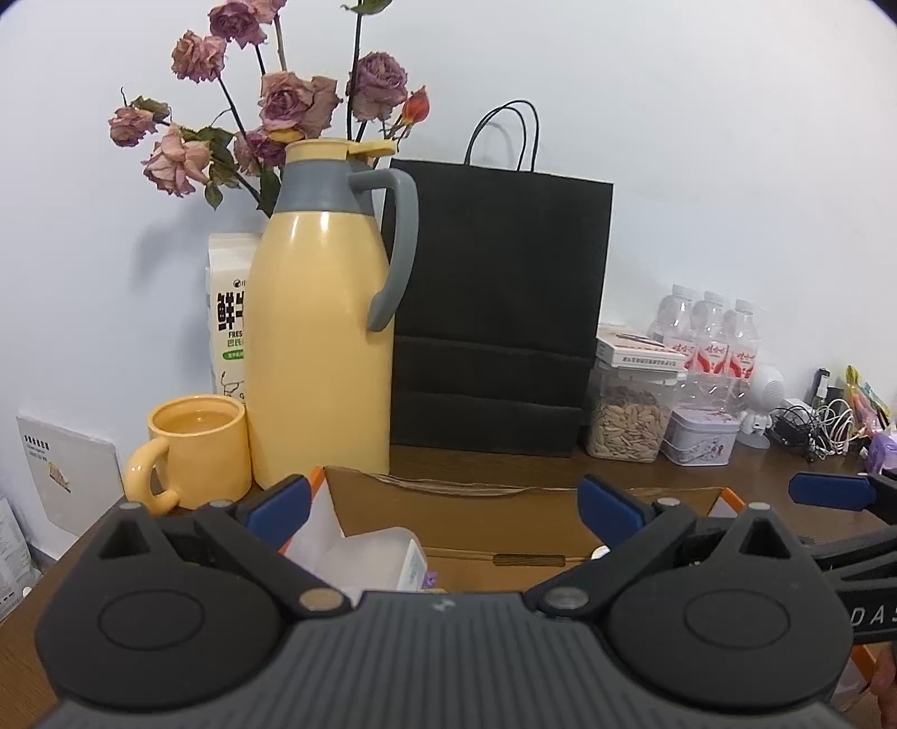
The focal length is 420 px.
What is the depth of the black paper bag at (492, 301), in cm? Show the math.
True size ≈ 32.7 cm
Opposite edges: (481, 453), (503, 169)
Size in the image = sqrt((503 - 481)^2 + (453 - 169)^2) = 285 px
Depth = focal length * true size / size in the image = 420 * 32.7 / 285 = 48.2 cm
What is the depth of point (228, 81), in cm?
45.8
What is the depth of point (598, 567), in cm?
6.8
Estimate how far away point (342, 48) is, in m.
0.454
